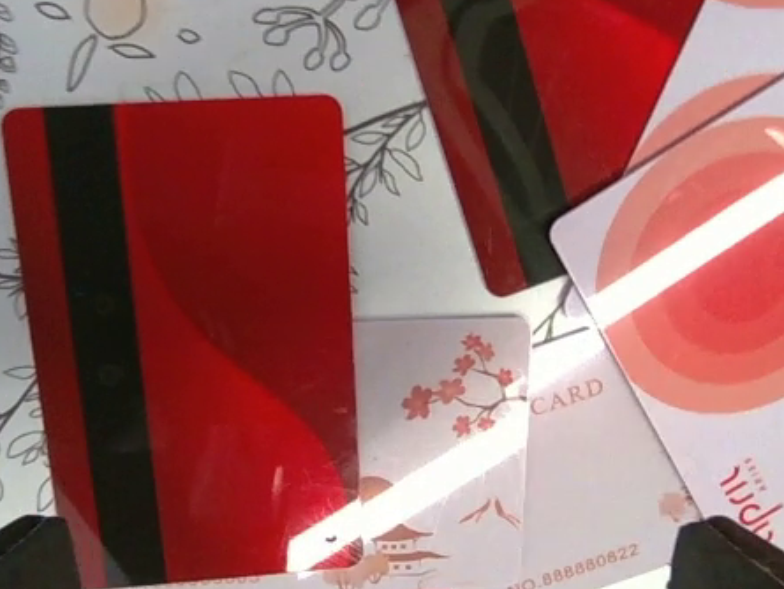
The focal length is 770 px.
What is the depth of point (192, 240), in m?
0.126
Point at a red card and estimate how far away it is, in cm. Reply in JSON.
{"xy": [177, 203], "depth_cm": 12.5}
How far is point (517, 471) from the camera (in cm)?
14.3
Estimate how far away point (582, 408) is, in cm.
14.1
